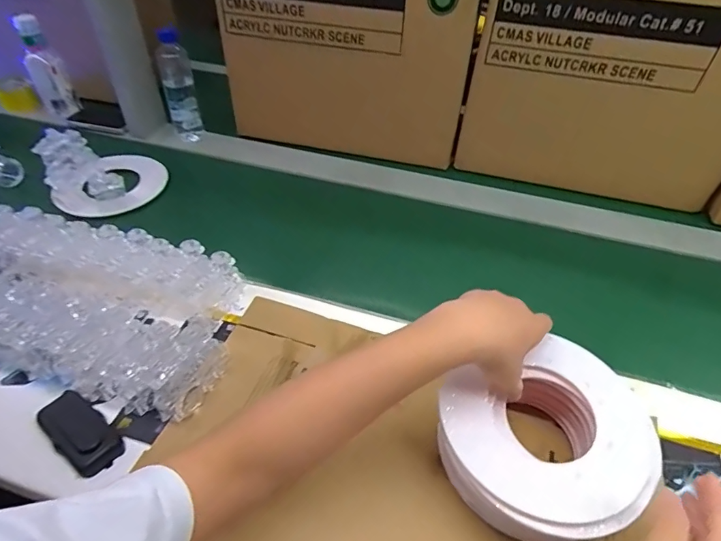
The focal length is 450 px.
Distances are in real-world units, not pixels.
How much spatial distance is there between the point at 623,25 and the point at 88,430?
91.6cm

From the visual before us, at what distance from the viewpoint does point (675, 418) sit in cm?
54.6

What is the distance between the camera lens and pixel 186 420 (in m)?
0.517

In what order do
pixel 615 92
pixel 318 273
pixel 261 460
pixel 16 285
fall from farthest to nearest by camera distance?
pixel 318 273
pixel 615 92
pixel 16 285
pixel 261 460

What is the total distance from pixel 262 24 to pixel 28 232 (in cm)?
51.5

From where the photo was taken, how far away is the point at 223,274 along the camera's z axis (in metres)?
0.612

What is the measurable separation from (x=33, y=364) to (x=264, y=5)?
0.663 metres

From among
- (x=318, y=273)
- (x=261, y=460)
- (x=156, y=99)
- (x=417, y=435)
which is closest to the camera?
(x=261, y=460)

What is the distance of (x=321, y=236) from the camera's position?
3.588 feet

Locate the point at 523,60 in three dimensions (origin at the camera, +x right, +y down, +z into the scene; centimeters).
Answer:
(27.8, -35.8, 76.2)

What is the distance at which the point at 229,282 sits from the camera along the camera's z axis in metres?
0.623

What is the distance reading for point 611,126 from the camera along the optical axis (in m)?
0.820

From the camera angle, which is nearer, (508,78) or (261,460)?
(261,460)

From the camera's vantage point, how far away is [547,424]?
1.766ft

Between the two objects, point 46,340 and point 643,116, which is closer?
point 46,340

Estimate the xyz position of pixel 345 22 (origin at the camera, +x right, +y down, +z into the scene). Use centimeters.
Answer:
(-2.7, -43.1, 77.6)

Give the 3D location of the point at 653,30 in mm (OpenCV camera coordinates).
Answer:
(446, -366, 681)

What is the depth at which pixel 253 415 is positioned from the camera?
386 mm

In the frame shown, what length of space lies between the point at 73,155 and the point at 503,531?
914 mm

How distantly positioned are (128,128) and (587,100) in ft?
3.014

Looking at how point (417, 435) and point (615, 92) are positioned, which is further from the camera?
point (615, 92)

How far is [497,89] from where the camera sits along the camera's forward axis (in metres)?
0.821

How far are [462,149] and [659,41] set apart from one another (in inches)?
13.91
